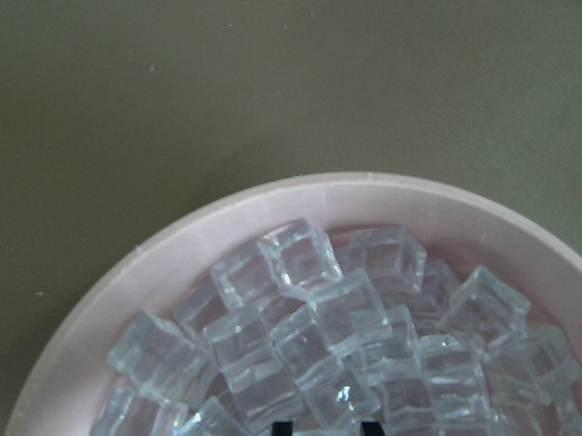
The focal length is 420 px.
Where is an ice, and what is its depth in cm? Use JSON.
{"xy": [486, 315], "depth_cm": 15.6}
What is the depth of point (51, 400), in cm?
13.4
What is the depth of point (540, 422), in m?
0.155
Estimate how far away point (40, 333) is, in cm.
21.2
